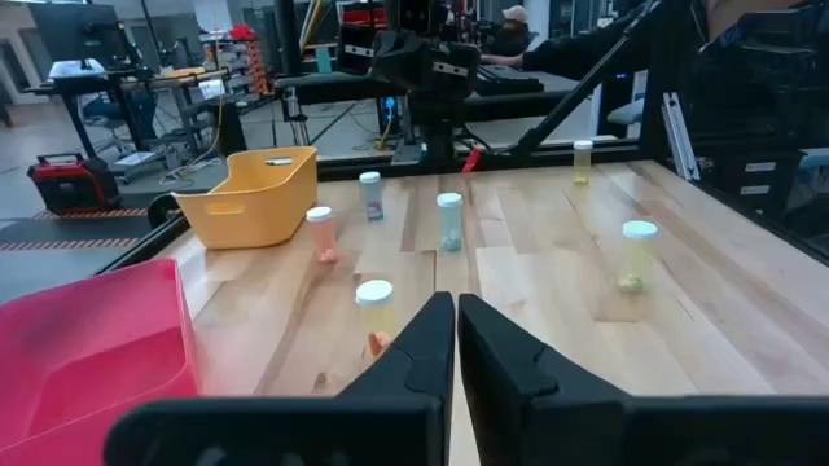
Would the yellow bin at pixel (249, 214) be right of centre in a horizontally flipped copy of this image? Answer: Yes
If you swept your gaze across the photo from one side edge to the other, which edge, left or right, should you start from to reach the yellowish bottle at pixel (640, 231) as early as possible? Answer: Right
